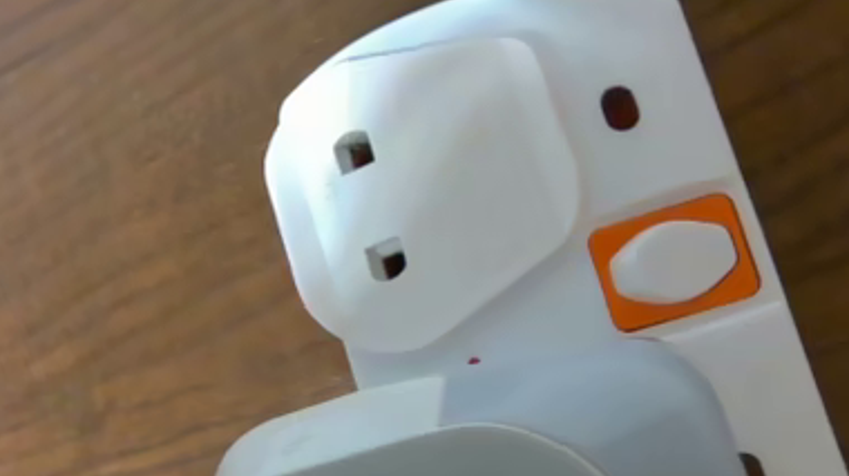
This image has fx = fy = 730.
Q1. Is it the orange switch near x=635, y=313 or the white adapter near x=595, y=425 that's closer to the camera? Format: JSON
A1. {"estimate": "white adapter"}

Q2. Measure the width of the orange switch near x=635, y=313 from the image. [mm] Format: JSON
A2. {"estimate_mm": 21}

